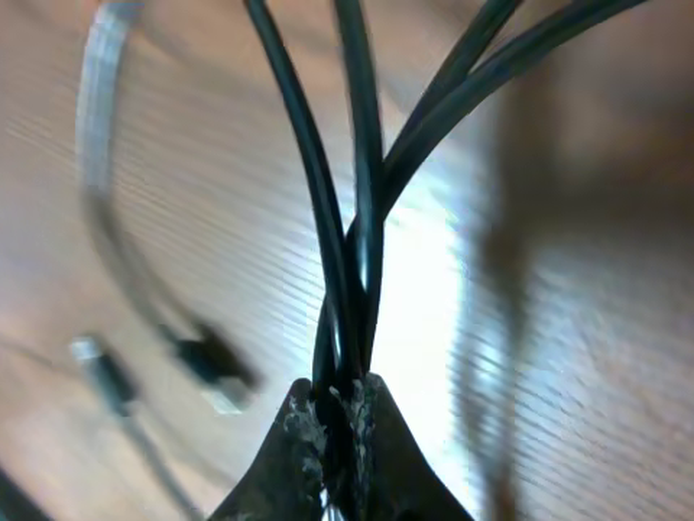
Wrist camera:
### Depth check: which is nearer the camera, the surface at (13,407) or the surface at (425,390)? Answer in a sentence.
In the depth comparison of the surface at (13,407) and the surface at (425,390), the closer one is the surface at (425,390).

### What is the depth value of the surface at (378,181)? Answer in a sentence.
From where the picture was taken, the surface at (378,181) is about 10.8 centimeters away.

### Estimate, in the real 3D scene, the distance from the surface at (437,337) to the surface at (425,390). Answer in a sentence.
distance from the surface at (437,337) to the surface at (425,390) is roughly 1.8 centimeters

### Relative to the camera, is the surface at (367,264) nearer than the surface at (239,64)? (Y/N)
Y

